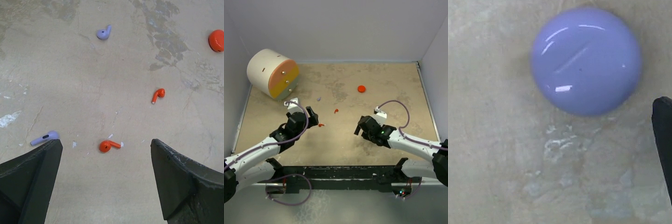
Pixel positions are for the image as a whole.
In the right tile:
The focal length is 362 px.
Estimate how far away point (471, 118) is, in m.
0.20
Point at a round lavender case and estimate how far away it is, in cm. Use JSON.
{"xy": [587, 62], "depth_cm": 15.3}
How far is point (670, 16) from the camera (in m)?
0.16
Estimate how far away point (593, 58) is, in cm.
15.2
